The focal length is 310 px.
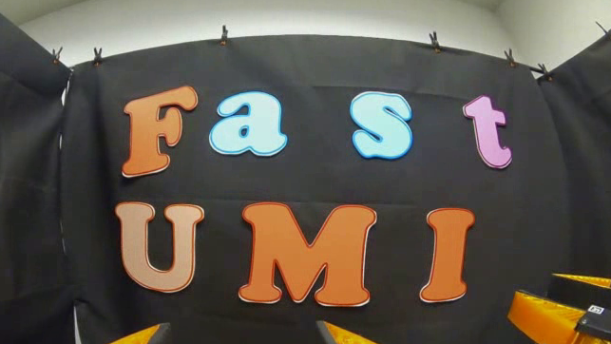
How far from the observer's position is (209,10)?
1335mm

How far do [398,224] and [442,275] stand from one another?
207 mm

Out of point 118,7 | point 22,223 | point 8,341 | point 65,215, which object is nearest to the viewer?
point 8,341

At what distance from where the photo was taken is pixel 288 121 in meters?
0.909

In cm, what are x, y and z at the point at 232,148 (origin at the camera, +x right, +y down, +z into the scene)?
(-22.0, -8.3, 90.4)

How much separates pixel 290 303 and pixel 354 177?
17.21 inches

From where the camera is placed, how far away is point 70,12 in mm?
1315

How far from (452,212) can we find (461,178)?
117 millimetres

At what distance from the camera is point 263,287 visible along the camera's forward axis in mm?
782

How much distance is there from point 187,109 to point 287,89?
0.346 meters

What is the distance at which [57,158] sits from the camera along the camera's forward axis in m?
0.881

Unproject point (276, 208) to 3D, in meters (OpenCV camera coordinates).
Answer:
(-0.078, 0.115, 0.835)

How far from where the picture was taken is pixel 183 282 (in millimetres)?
813

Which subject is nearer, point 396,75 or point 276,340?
point 276,340

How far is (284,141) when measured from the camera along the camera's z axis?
891 mm

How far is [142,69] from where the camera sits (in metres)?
1.040

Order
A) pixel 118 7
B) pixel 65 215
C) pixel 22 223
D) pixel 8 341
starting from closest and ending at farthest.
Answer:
pixel 8 341, pixel 22 223, pixel 65 215, pixel 118 7

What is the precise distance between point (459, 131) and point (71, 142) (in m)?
1.383

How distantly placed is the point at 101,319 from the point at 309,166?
1000mm

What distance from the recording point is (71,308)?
0.767 meters

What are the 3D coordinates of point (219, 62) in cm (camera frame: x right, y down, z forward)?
(-29.2, -46.2, 101.0)

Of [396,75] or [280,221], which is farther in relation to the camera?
[396,75]
